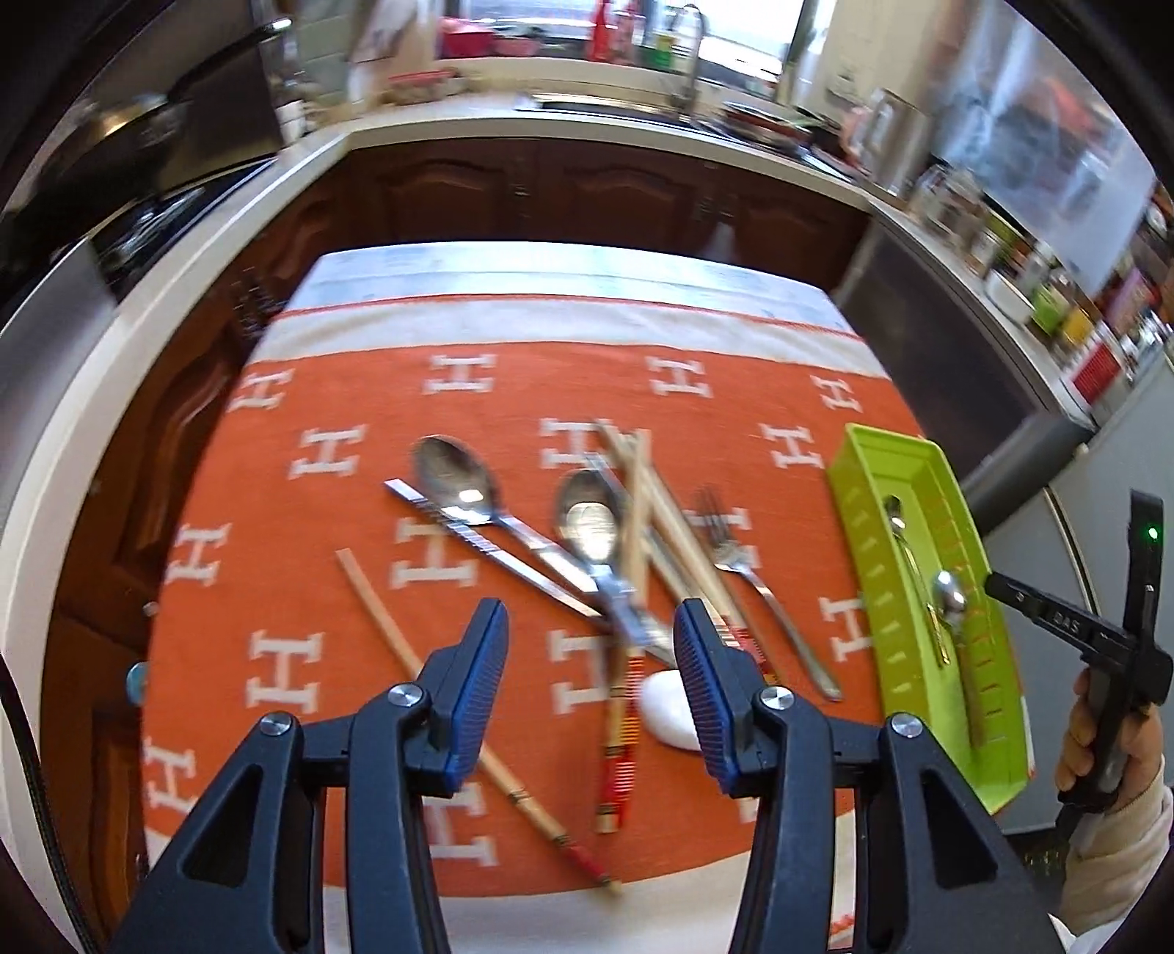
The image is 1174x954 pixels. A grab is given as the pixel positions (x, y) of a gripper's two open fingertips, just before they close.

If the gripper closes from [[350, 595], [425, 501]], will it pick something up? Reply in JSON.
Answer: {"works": false, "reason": "finger_hits_object"}

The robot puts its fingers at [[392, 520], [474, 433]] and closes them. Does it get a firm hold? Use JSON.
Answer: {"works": true}

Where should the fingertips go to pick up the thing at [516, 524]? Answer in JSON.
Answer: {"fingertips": [[417, 540], [493, 443]]}

